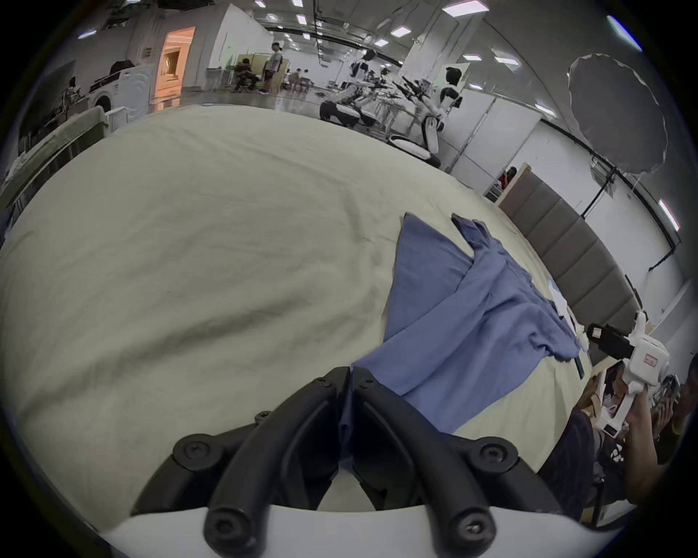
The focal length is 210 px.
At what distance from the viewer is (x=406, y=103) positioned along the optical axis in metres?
2.602

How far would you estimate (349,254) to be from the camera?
0.224m

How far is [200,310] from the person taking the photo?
128 millimetres

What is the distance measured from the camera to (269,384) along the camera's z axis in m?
0.119

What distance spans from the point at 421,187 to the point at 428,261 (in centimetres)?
35.0

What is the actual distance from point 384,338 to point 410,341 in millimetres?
28

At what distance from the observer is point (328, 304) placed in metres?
0.175

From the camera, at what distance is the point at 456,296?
0.691ft

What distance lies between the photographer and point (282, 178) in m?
0.280

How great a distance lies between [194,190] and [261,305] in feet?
0.638

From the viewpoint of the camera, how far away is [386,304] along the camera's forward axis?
199 millimetres

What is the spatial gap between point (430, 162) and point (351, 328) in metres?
2.689

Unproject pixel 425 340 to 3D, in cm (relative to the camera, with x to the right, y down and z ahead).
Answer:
(6.1, 4.9, 15.5)

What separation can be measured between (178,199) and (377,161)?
1.688ft

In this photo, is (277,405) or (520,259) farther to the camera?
(520,259)

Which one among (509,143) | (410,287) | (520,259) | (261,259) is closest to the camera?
(261,259)

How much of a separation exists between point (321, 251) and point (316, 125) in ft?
2.253

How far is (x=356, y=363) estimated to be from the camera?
0.447ft

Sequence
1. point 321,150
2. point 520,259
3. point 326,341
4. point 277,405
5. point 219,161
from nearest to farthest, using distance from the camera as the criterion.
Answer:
point 277,405 < point 326,341 < point 219,161 < point 321,150 < point 520,259

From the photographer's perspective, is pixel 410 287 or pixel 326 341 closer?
pixel 326 341

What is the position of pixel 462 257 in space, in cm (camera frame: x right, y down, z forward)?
(19.0, -3.8, 31.3)

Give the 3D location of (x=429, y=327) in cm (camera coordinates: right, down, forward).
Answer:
(6.9, 4.1, 16.5)

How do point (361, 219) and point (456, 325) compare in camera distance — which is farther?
point (361, 219)
